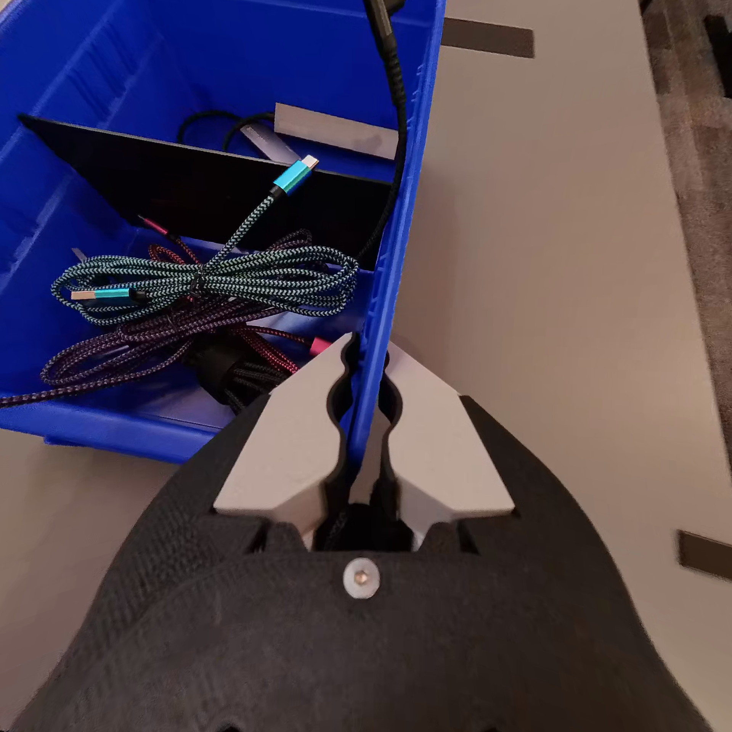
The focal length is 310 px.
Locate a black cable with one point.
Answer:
(398, 99)

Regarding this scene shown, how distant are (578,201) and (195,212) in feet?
0.967

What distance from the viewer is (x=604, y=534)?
0.180 meters

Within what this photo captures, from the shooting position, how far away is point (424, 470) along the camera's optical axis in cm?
7.2

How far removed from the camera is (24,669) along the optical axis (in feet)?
0.505

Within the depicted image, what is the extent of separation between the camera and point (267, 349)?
180mm

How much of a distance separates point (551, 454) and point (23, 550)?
0.311 meters

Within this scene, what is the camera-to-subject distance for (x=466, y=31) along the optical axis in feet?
1.061

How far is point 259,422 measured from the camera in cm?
8.4

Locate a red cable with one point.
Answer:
[269,344]

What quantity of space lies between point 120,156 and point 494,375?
0.255 m

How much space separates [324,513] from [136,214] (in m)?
0.242

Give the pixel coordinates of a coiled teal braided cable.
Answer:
(206, 277)

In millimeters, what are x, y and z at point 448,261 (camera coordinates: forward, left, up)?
(236, -63, 80)

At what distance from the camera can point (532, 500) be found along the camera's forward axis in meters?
0.065

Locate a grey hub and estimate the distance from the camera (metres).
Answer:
[336,129], 0.246 metres

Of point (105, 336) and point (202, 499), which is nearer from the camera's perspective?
point (202, 499)

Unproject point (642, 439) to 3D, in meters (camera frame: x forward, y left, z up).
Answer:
(0.197, -0.178, -0.047)

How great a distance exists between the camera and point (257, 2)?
199 millimetres

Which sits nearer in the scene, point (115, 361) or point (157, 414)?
point (115, 361)

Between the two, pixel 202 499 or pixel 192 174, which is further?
pixel 192 174

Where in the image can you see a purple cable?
(119, 348)

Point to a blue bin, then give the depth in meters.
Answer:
(412, 198), 0.122 meters
